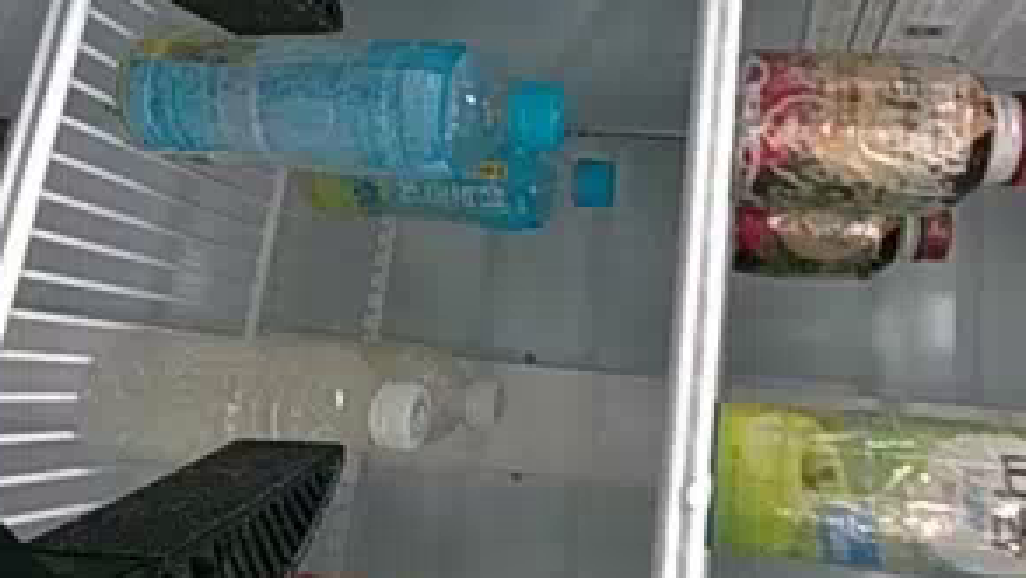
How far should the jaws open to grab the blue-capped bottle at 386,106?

2.2 in.

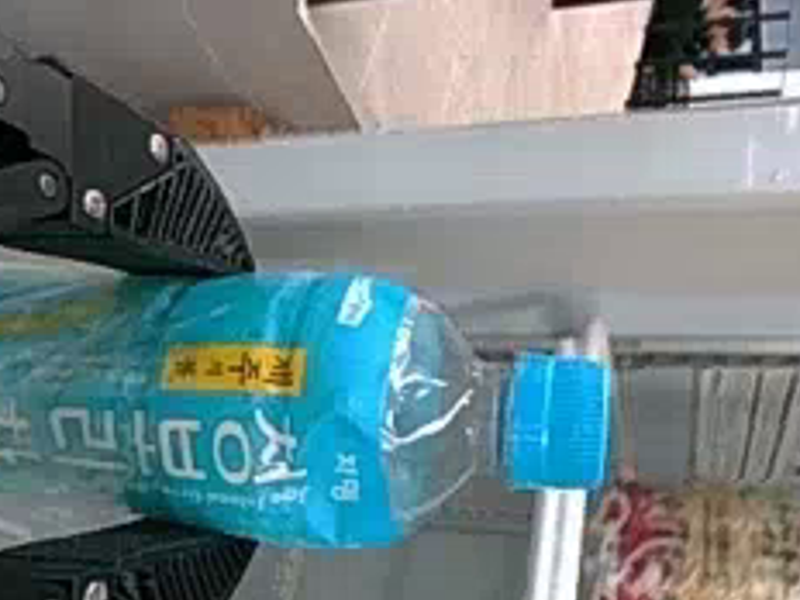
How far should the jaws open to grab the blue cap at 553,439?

0.9 in.

